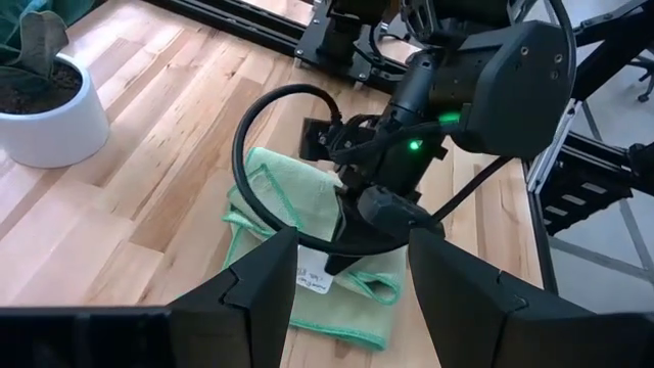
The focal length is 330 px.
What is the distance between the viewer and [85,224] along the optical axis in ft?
1.081

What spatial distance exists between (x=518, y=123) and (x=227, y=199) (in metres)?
0.302

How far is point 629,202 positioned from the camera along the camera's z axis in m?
2.111

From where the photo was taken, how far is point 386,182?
10.37 inches

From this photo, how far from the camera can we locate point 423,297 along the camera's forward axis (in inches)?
3.64

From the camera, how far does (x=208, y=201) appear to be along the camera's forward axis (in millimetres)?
378

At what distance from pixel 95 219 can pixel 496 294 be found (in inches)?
15.10

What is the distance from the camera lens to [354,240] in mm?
271

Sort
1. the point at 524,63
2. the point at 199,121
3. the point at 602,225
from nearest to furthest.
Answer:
the point at 524,63 → the point at 199,121 → the point at 602,225

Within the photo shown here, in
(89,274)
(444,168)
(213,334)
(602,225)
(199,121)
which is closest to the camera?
(213,334)

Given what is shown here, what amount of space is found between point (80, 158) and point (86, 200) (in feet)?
0.169

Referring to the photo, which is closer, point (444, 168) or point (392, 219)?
point (392, 219)

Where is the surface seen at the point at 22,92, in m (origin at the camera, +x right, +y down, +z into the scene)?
(-0.291, -0.090, 0.311)

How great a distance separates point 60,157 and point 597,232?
7.840ft

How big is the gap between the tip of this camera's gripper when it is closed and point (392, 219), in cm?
12.5

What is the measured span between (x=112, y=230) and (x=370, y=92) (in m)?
0.425

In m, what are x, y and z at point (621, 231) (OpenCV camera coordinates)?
(1.730, 0.261, 1.935)

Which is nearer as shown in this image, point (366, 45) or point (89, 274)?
point (89, 274)

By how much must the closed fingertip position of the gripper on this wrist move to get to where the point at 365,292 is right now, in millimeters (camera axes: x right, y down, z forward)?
(25, 85, 216)

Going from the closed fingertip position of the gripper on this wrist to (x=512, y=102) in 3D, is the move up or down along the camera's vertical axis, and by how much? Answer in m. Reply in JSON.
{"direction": "up", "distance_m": 0.071}

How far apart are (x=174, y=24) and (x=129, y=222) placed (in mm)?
359

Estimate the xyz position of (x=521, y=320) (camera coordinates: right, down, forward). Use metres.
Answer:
(0.032, 0.022, 0.055)

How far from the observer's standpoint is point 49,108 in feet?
1.033

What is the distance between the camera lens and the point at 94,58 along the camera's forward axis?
0.449m

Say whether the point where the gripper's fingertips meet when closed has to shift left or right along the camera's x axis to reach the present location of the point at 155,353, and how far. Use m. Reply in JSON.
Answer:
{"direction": "left", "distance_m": 0.028}

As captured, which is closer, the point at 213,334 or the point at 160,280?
the point at 213,334

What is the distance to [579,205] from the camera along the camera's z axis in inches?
25.89
